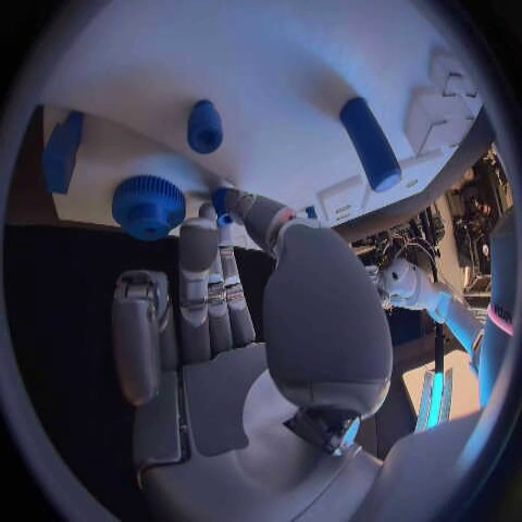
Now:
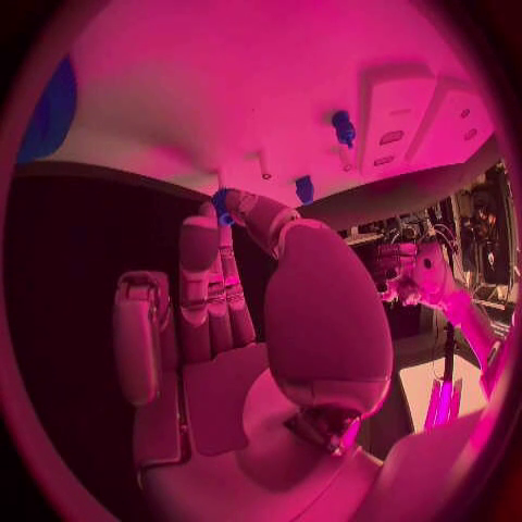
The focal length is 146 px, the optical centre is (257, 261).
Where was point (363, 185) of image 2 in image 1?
[337, 226]
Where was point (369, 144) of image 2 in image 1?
[329, 214]
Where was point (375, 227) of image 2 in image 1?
[368, 240]
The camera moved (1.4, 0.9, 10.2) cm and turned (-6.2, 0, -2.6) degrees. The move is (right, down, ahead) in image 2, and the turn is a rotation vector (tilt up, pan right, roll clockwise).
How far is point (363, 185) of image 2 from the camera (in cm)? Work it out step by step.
Same point in image 1: (337, 226)
Lens distortion: too large to triangulate
Depth ≈ 17.7 cm
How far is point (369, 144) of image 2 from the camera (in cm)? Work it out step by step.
Same point in image 1: (329, 214)
Lens distortion: too large to triangulate
Depth ≈ 8.8 cm
